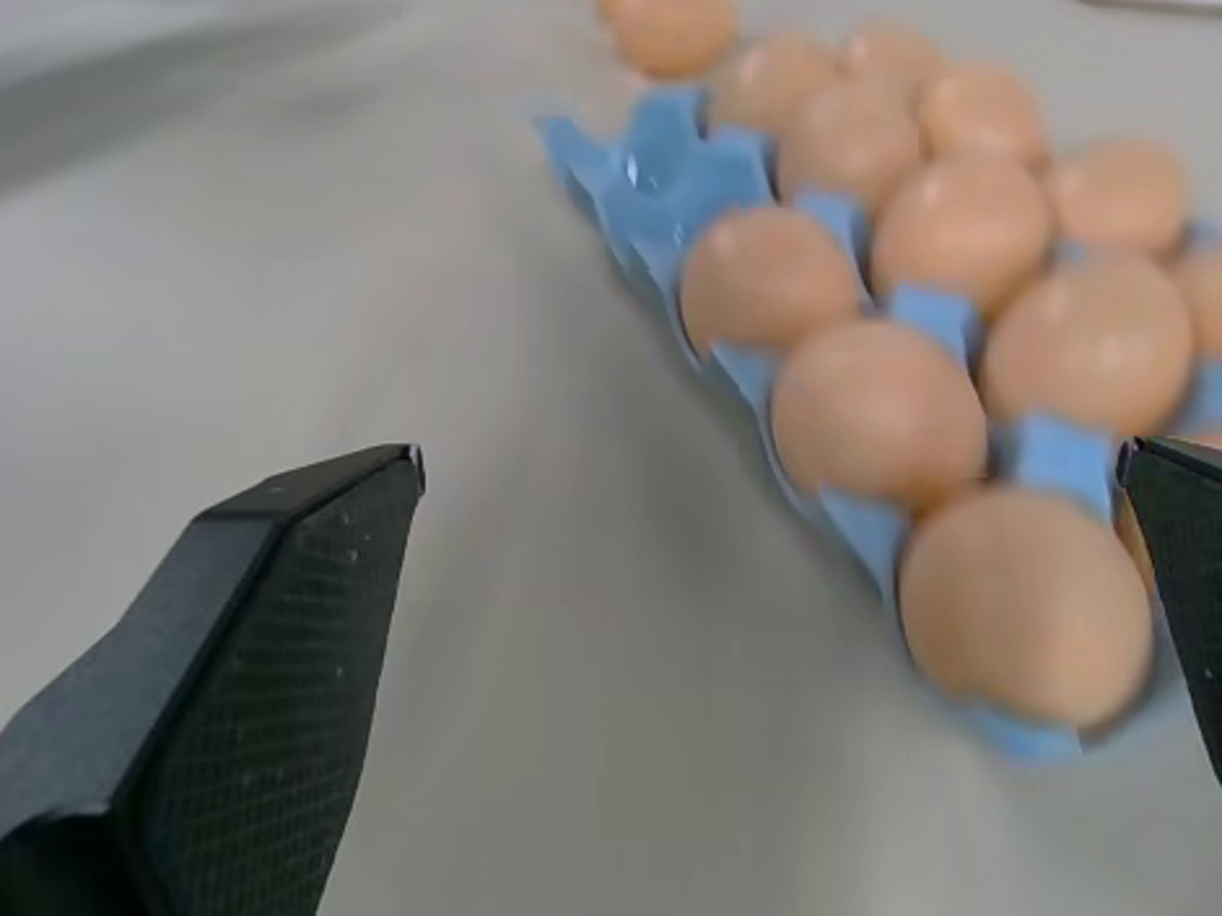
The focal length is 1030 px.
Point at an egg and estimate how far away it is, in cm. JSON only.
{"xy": [875, 413], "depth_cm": 20.1}
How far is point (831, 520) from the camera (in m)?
0.20
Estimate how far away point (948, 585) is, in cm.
17.5
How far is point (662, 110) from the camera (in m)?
0.32
